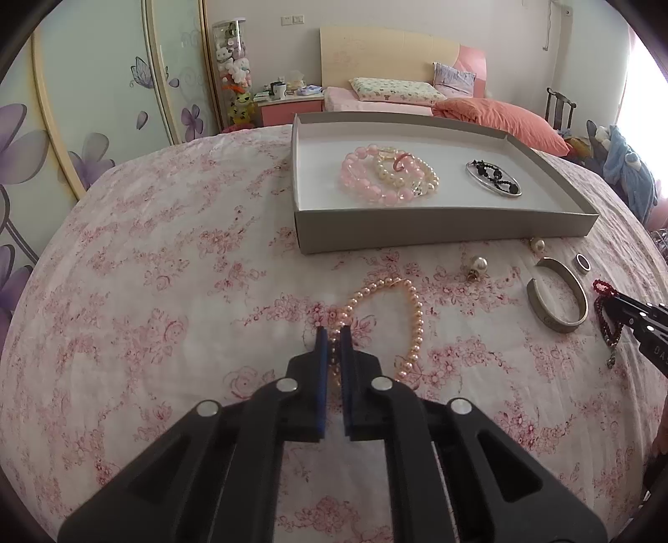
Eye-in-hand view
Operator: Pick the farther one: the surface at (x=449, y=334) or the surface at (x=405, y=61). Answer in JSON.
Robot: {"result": "surface at (x=405, y=61)"}
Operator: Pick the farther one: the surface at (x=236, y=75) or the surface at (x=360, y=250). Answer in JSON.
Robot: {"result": "surface at (x=236, y=75)"}
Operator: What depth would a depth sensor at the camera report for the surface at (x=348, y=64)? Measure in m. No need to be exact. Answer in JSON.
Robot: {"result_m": 1.5}
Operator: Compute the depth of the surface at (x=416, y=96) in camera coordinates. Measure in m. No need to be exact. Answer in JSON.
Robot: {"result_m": 1.4}
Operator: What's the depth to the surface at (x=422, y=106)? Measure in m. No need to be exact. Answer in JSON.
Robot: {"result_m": 1.4}
